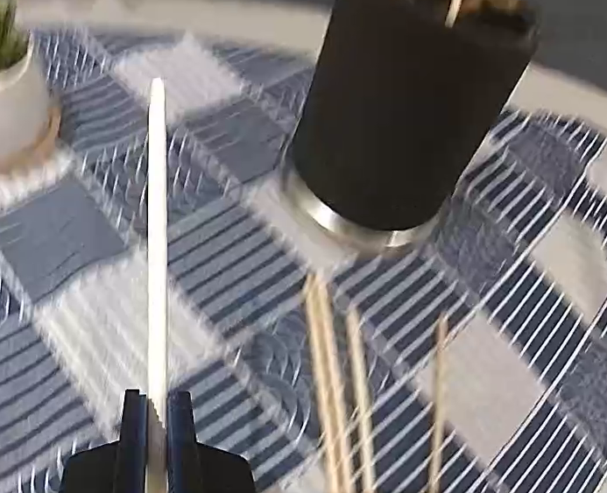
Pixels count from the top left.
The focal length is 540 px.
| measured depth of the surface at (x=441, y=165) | 29.4 centimeters |
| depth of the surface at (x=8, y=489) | 21.4 centimeters |
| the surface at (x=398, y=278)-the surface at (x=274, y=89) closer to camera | The surface at (x=398, y=278) |
